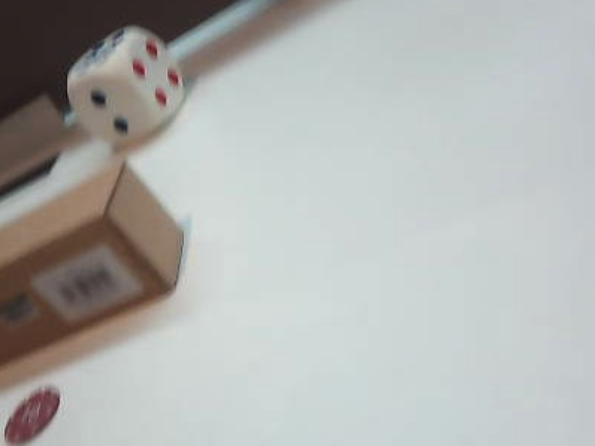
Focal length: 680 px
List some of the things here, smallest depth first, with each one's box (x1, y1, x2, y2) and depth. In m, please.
- red poker chip: [4, 388, 60, 446], 0.391 m
- large white die: [67, 25, 184, 144], 0.597 m

